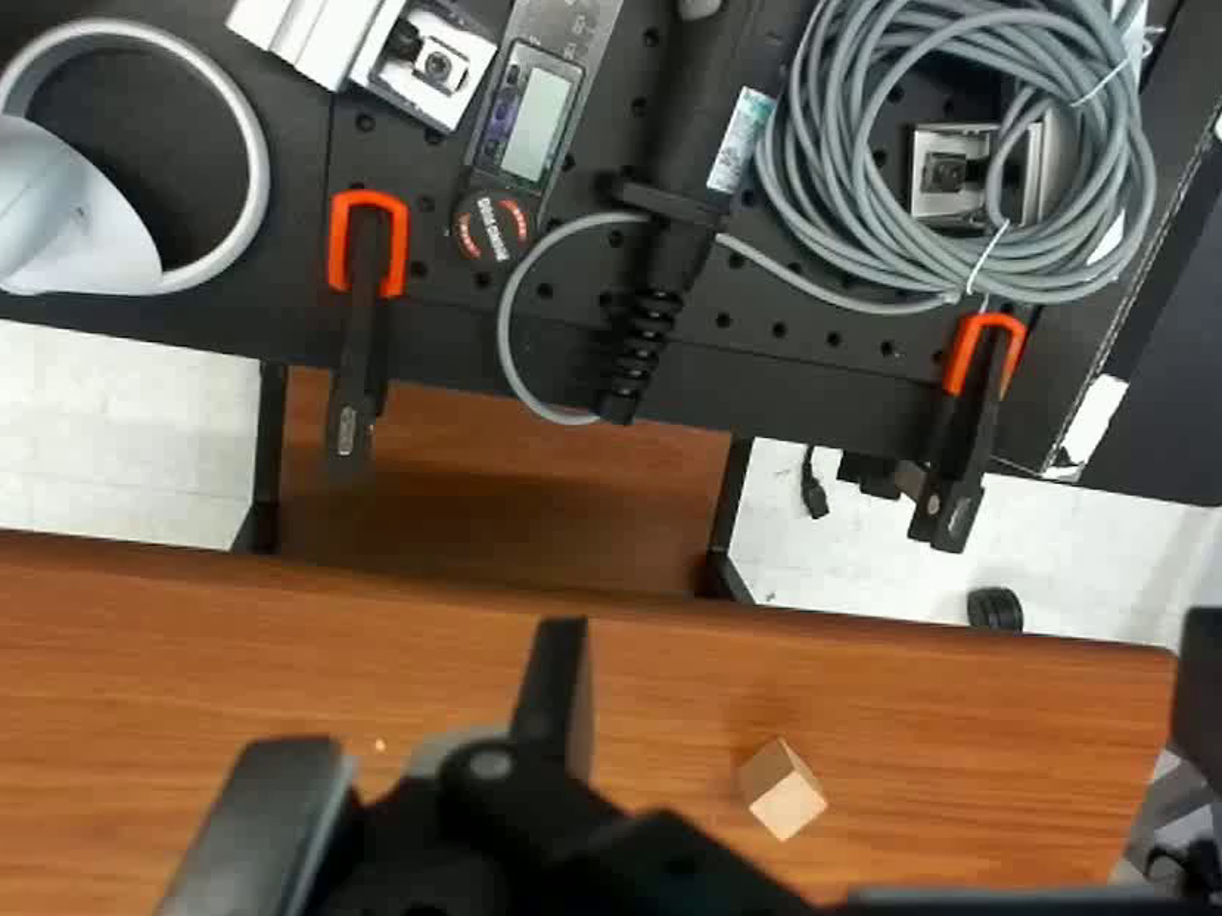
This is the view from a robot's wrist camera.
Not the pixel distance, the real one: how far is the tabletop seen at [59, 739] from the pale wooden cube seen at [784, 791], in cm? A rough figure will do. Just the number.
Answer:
32
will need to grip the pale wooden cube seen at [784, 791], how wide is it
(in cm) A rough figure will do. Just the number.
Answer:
4
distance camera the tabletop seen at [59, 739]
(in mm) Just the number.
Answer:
465
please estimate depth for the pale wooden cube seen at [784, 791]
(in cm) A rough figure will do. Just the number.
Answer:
51
